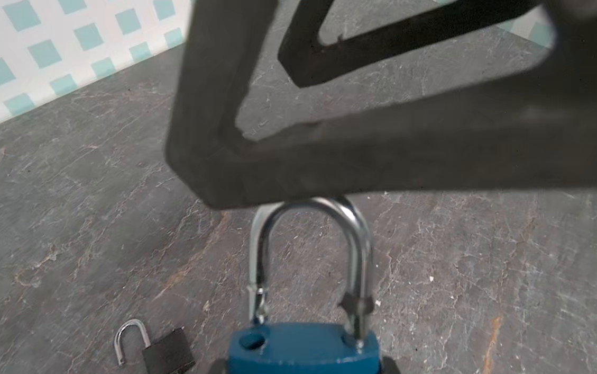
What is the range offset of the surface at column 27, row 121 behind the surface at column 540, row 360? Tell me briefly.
Something like 18.6 cm.
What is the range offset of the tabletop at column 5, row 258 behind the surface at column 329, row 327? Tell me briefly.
Something like 24.3 cm.
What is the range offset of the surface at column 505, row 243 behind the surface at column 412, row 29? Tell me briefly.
Something like 21.2 cm.
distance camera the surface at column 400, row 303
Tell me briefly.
29.9 cm.
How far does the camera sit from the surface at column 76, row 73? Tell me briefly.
About 52.4 cm from the camera.
